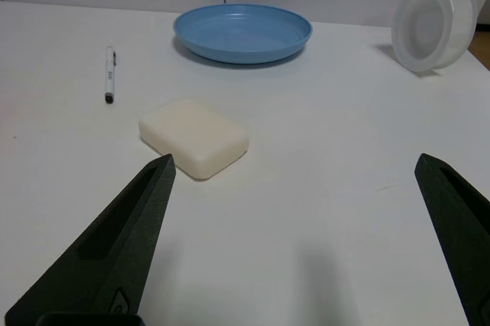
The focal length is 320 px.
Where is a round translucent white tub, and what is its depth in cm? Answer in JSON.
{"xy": [433, 31], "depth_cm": 41.0}
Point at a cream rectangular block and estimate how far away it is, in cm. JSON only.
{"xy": [194, 138], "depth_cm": 26.2}
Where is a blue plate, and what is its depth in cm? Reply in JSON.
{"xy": [243, 32], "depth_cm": 50.3}
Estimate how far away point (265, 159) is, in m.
0.288
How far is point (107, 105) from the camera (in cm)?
33.9
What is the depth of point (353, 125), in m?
0.337
